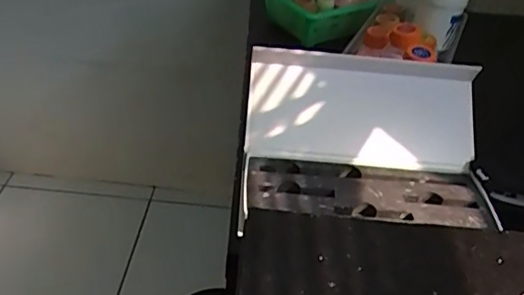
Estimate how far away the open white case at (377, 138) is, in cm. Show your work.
Edge pixels: (237, 221), (500, 221)
True size ≈ 23.1 cm
Size in pixels = 500 - 237 = 263 px
Focal length ≈ 530 px
Depth = focal length · true size / size in pixels = 530 · 23.1 / 263 = 46.6 cm
